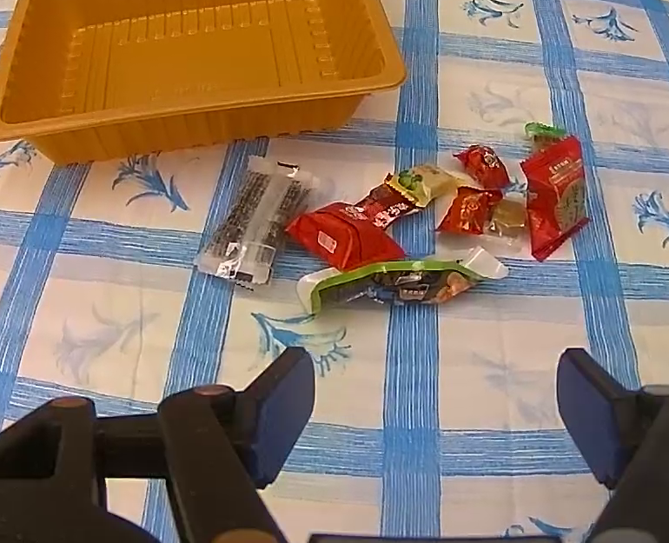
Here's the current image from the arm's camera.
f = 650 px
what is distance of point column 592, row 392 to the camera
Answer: 10.6cm
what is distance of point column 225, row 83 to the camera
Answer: 46.6cm
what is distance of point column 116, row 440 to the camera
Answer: 9.2cm
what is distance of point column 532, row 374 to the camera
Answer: 34.4cm
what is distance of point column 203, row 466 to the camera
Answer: 8.1cm
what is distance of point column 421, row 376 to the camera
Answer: 34.5cm
